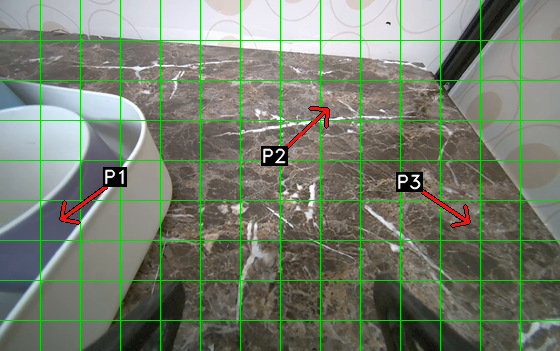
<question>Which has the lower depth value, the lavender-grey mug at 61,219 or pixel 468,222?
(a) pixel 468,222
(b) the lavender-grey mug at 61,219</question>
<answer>b</answer>
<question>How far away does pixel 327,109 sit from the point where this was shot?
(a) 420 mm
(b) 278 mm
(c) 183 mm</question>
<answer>b</answer>
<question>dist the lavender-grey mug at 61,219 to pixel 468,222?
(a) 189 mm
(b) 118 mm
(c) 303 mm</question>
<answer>c</answer>
